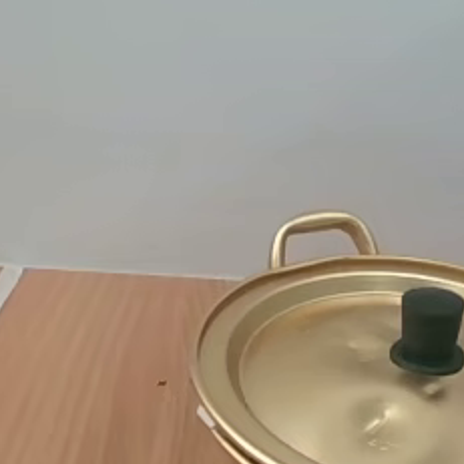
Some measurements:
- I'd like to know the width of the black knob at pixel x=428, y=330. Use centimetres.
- Around 2 centimetres.
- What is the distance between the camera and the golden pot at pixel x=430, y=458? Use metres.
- Around 0.25 metres.
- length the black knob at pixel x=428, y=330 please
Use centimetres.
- Around 3 centimetres.
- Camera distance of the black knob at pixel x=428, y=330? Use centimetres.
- Around 28 centimetres.
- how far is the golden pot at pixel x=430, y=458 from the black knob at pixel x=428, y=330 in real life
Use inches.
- Around 2 inches.
